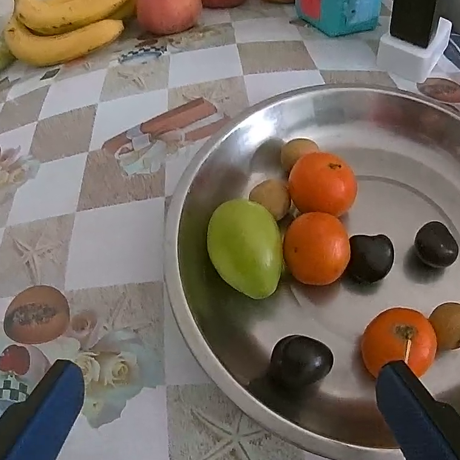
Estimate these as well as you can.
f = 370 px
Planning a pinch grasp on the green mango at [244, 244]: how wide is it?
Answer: 1.4 in
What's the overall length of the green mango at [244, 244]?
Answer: 2.1 in
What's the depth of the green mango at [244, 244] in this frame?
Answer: 7.1 in
